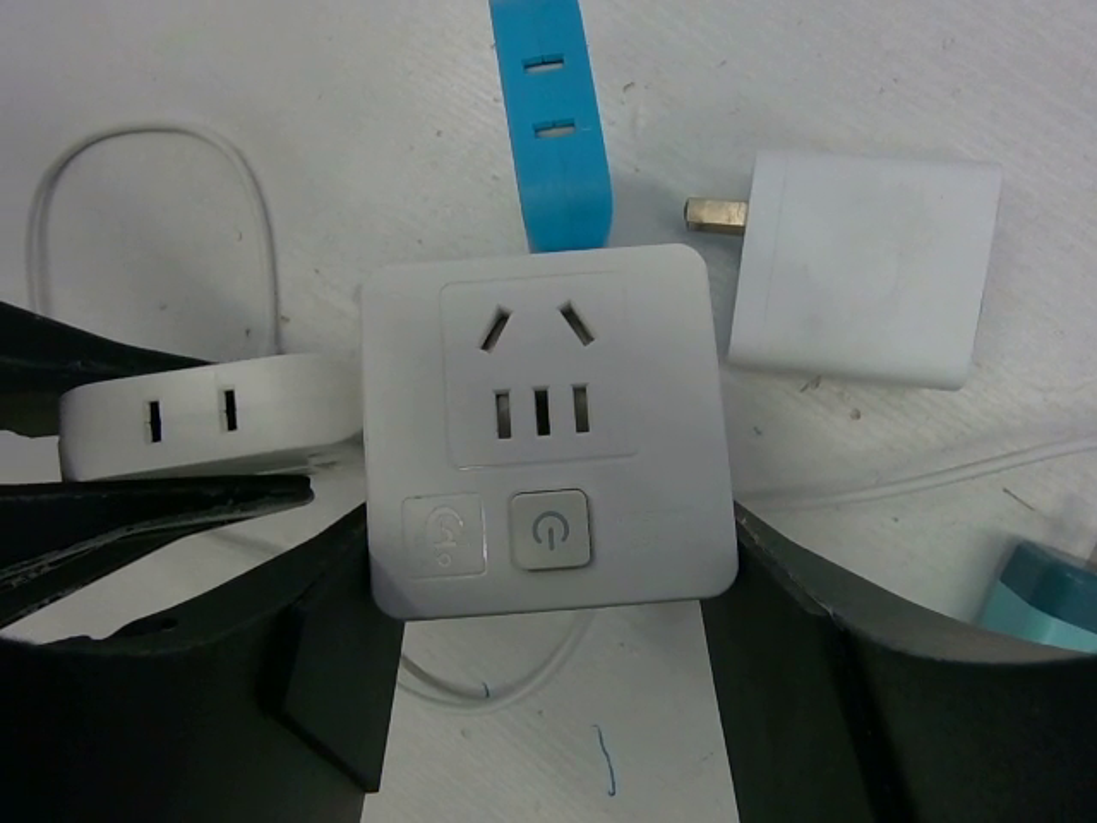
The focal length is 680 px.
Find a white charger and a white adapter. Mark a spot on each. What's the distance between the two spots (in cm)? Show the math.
White charger: at (866, 249), depth ~ 15.7 cm
White adapter: at (551, 472), depth ~ 10.6 cm
Difference across the image ~ 8.8 cm
Depth difference = 15.7 - 10.6 = 5.1 cm
Distance = sqrt(difference across the image**2 + depth difference**2) = sqrt(8.8**2 + 5.1**2) = 10.2 cm
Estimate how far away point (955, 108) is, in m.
0.177
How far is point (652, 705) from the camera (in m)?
0.208
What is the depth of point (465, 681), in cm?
22.2
